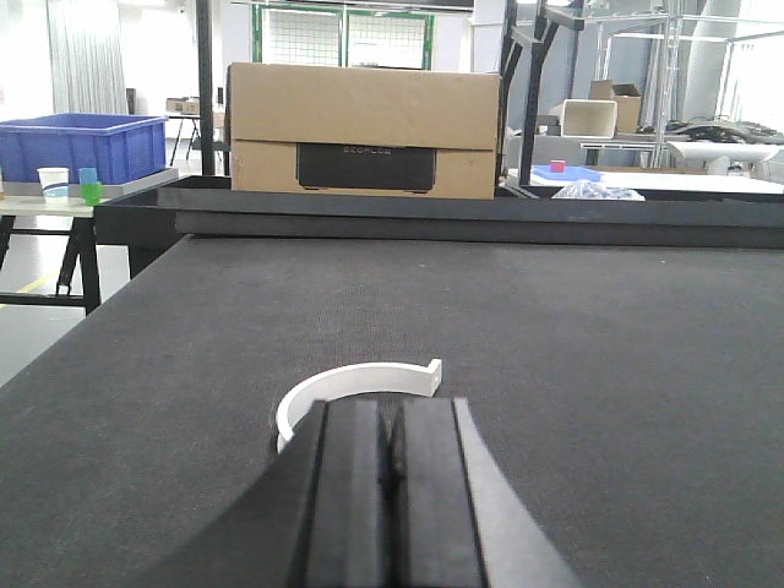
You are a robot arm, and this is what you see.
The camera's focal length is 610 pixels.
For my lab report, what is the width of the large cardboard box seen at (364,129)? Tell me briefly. Approximately 0.22 m.
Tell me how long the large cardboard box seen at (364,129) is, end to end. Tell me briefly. close to 0.47 m
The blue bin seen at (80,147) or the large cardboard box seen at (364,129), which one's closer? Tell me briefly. The large cardboard box is closer to the camera.
